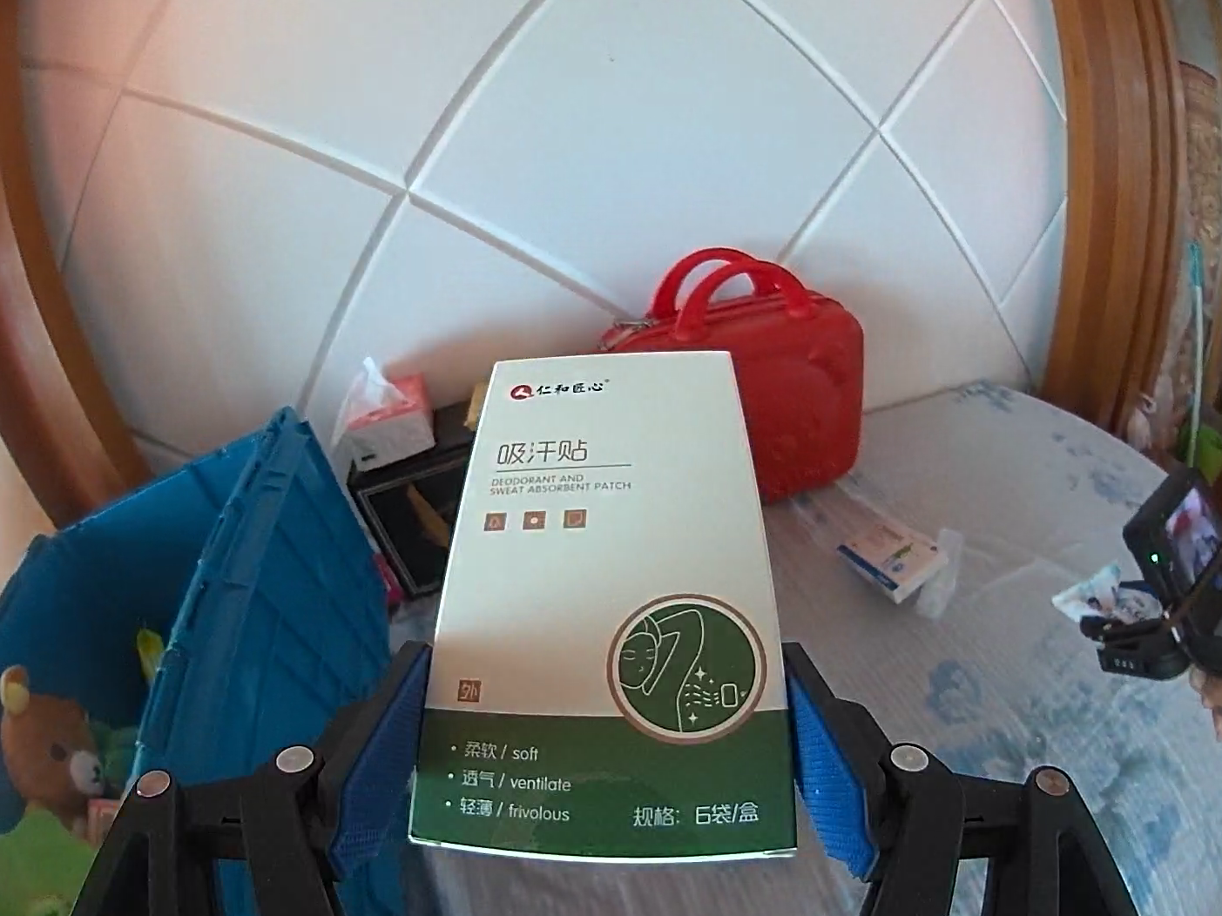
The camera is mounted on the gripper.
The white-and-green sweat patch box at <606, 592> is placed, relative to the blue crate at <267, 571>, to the right in this shot.
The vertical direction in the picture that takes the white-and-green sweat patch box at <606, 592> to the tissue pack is up.
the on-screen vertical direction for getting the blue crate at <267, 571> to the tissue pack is up
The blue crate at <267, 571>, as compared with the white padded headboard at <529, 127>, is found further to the left in the image.
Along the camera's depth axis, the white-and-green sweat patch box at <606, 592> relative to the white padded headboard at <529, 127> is closer.
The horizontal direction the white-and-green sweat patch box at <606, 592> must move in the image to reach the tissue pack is left.
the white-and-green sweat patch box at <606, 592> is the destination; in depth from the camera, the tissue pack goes closer
